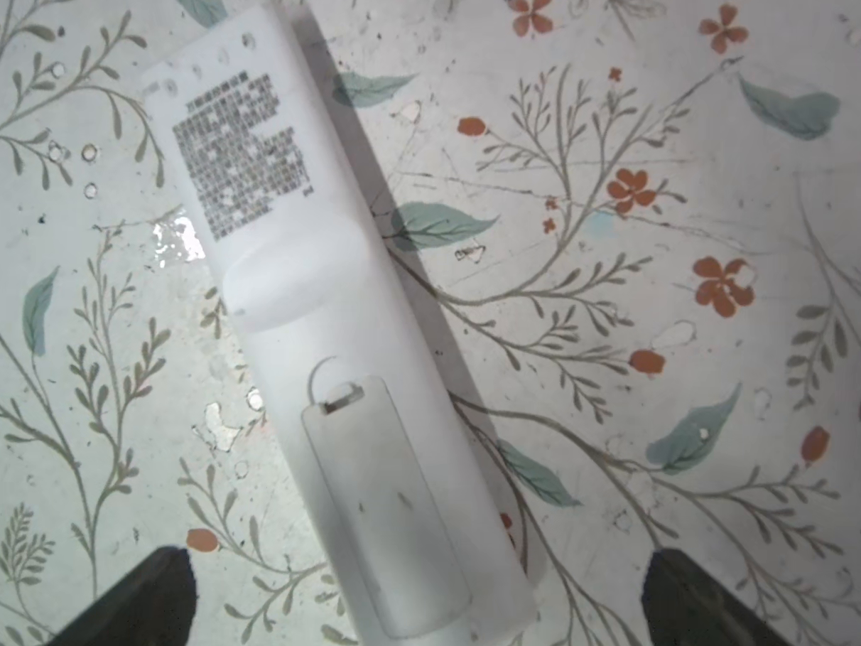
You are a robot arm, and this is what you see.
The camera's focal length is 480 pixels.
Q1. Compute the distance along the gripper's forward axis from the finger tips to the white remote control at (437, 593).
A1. 1.5 centimeters or so.

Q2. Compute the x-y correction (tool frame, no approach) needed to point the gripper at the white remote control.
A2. Translate 0.5 centimeters to the right and 2.7 centimeters down.

